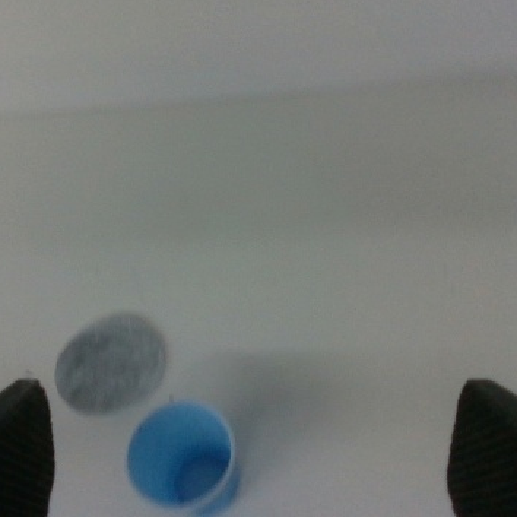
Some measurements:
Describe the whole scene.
A blue cup and a flat, rounded grey item sit near each other on a plain, pale surface. Dark gripper fingers show at the left and right edges, and the rest of the surface is mostly empty. The picture is dim and somewhat blurry.
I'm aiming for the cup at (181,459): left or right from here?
Left!
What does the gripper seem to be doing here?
Possibly approaching objects to pick one up
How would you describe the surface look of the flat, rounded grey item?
Mottled grey
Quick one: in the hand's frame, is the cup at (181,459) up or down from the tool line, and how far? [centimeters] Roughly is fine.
Move 22 cm down.
